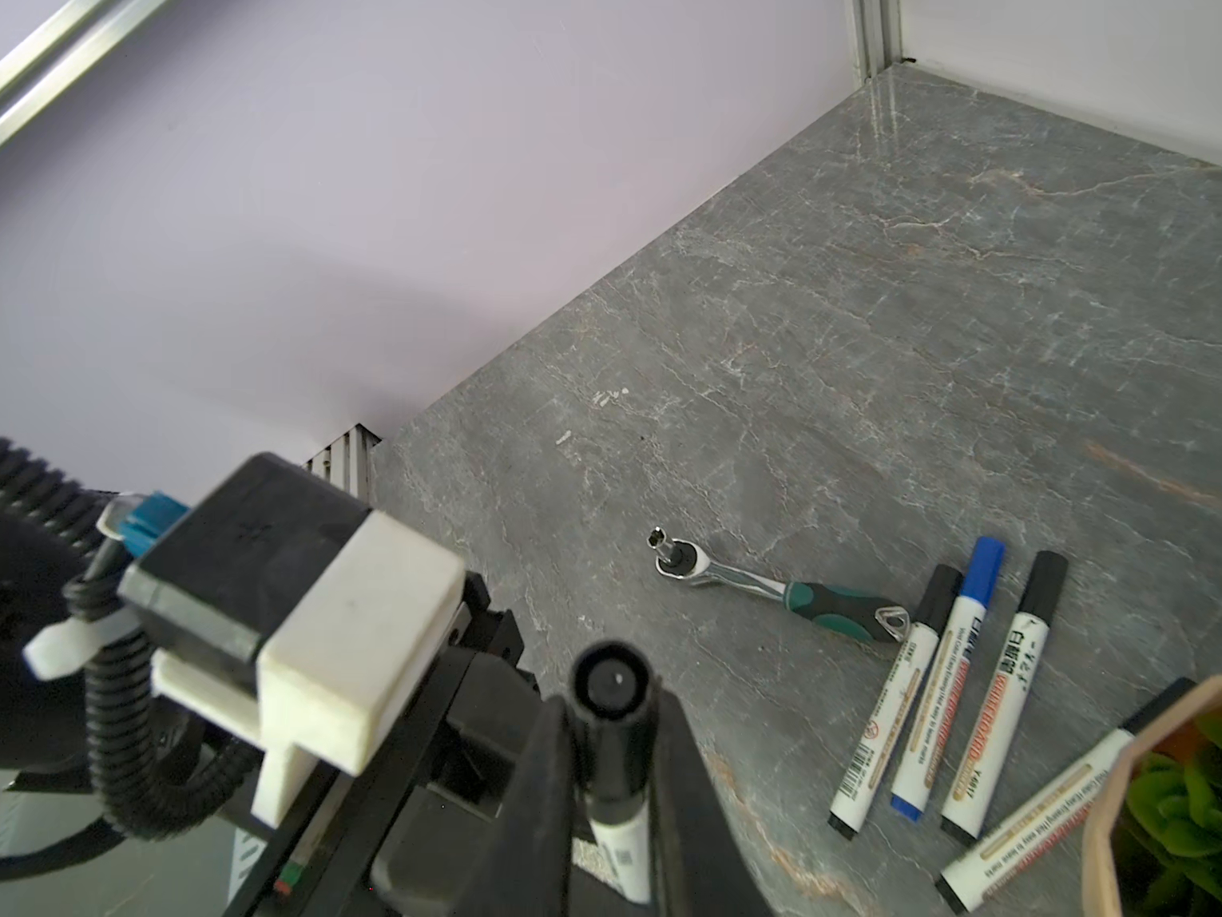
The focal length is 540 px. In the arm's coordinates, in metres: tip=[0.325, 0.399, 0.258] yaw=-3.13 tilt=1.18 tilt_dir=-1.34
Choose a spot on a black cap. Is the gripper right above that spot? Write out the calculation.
Black cap: pixel (617, 738)
Spot straight below the gripper: (825, 813)
Gap right in the image ≈ 0.012 m (measured in the arm's xy plane; from this camera angle, the point appears left of the landing spot)
Gap up in the image ≈ -0.005 m (measured in the arm's xy plane; from this camera angle, the point appears above the landing spot)
Image right, in the arm's axes = (cos(yaw), sin(yaw)) = (cos(-3.13), sin(-3.13)) = (-1.000, -0.012)
Image up, in the arm's axes = (-sin(yaw), cos(yaw)) = (0.012, -1.000)
Move = gap right × image right + gap up × image up = 0.012 × (-1.000, -0.012) + (-0.005) × (0.012, -1.000) = (-0.012, 0.005) m
Target = tip + move = (0.325, 0.399) + (-0.012, 0.005) = (0.313, 0.404) m
Length of the move = √((-0.012)² + 0.005²) = 0.013 m
Lined up (within 0.02 m)? 0.013 < 0.02, so yes
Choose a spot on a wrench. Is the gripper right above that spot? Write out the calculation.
Wrench: pixel (785, 594)
Spot straight below the gripper: (825, 813)
Gap right in the image ≈ 0.005 m (measured in the arm's xy plane; from this camera angle, the point appears left of the landing spot)
Gap up in the image ≈ 0.100 m
Image right, in the arm's axes = (cos(yaw), sin(yaw)) = (cos(-3.13), sin(-3.13)) = (-1.000, -0.012)
Image up, in the arm's axes = (-sin(yaw), cos(yaw)) = (0.012, -1.000)
Move = gap right × image right + gap up × image up = 0.005 × (-1.000, -0.012) + 0.100 × (0.012, -1.000) = (-0.004, -0.100) m
Target = tip + move = (0.325, 0.399) + (-0.004, -0.100) = (0.321, 0.299) m
Length of the move = √((-0.004)² + (-0.100)²) = 0.100 m
Lined up (within 0.02 m)? 0.100 ≥ 0.02, so no
